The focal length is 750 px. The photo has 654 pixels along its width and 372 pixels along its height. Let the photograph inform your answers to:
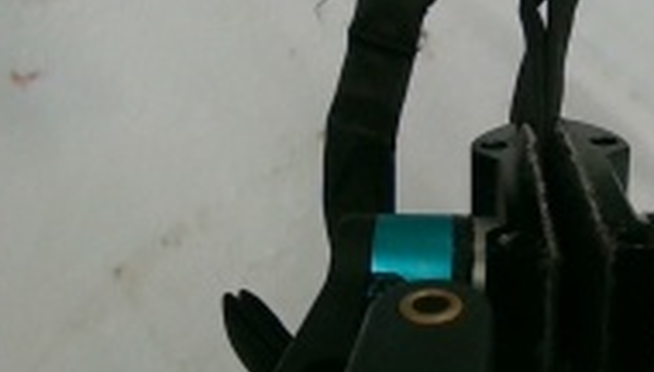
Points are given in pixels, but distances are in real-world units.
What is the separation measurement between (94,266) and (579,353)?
6.95 inches

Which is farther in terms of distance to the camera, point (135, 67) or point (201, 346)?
point (135, 67)

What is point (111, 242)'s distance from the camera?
0.234m

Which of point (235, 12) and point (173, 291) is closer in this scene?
point (173, 291)

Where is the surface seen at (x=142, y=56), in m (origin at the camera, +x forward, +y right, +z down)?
(0.272, -0.062, -0.045)

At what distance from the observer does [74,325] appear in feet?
0.729

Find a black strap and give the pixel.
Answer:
[373, 84]

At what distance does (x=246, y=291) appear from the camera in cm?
21.6

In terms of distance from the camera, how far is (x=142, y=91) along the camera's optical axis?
0.865 feet

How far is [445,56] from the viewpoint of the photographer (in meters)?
0.245

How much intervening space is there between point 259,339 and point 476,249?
0.435ft

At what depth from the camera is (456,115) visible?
0.231 m

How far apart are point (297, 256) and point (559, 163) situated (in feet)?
0.435

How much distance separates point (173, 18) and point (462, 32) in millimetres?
104

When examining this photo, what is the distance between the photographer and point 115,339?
0.217m

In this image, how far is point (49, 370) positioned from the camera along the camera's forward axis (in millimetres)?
217

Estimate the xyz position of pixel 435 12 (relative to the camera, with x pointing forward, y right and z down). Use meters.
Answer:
(0.256, 0.038, -0.061)
